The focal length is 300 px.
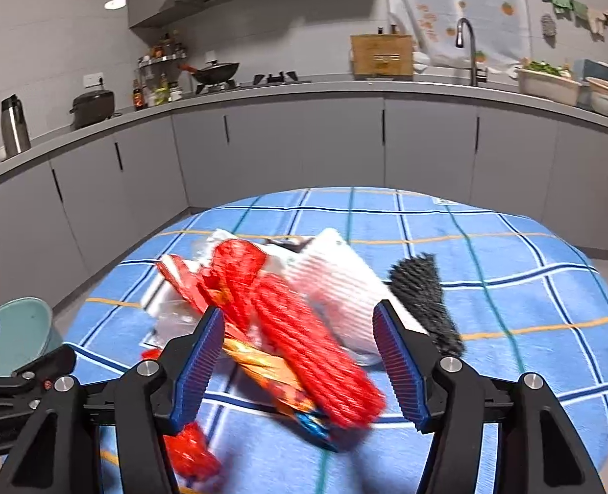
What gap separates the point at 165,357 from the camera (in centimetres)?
8.1

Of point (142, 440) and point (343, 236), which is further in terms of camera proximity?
point (343, 236)

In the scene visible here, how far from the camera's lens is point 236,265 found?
0.192m

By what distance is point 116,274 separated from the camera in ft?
1.117

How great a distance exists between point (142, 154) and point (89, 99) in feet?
1.587

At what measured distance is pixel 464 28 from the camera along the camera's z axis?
1.183 meters

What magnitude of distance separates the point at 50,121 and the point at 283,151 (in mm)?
1509

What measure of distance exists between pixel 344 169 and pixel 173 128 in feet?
3.566

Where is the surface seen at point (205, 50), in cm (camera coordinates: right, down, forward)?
(-74.4, -148.2, 185.1)

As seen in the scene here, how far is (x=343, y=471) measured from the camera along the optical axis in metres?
0.150

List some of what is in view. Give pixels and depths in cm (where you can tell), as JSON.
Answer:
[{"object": "long red mesh net", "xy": [304, 337]}, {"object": "black foam net", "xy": [422, 297]}, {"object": "white foam sleeve", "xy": [338, 283], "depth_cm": 19.9}, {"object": "counter", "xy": [300, 91], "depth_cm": 127.8}]

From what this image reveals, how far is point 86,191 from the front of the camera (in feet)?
3.840

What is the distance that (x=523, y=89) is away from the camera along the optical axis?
3.408ft

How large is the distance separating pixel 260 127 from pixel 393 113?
671mm

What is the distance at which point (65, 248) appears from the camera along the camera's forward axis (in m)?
1.102

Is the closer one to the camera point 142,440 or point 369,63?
point 142,440

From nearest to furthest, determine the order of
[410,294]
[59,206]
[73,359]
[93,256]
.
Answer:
[73,359], [410,294], [59,206], [93,256]

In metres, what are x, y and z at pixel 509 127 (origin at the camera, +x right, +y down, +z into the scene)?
(0.913, -0.511, 1.030)
